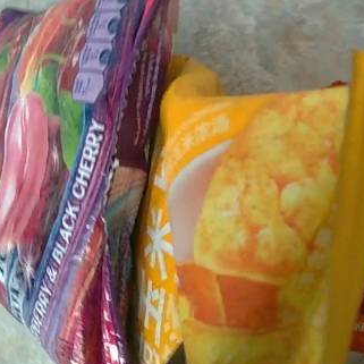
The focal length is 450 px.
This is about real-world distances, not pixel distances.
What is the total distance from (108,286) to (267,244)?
0.065 metres

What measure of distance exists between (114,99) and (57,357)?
75mm

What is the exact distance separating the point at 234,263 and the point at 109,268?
0.059 metres

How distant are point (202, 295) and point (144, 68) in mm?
67

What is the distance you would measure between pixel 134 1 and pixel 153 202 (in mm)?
51

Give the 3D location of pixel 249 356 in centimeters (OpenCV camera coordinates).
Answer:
(1.0, 2.5, 6.2)

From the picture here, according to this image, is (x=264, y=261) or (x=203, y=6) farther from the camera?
(x=203, y=6)

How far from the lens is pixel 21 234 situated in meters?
0.141

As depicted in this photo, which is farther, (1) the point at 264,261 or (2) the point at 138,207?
(2) the point at 138,207

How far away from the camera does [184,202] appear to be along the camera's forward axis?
7.6 centimetres

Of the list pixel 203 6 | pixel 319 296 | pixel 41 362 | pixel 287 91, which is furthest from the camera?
pixel 41 362

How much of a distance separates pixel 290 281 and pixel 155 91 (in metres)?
0.070

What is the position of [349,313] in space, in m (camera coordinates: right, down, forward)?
(0.024, 0.019, 0.060)

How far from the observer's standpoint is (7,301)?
0.152 meters

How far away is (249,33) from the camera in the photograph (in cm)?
14.1

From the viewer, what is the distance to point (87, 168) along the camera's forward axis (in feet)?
0.388

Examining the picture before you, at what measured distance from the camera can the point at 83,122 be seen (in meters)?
0.121

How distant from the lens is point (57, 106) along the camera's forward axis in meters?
0.132

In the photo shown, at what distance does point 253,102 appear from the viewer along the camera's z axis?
73 millimetres

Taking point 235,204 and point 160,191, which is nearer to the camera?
point 235,204

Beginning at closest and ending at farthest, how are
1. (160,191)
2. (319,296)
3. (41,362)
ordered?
1. (319,296)
2. (160,191)
3. (41,362)

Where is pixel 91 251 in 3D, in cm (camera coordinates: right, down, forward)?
(-2.3, 1.8, 11.8)

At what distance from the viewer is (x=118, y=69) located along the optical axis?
0.115 m
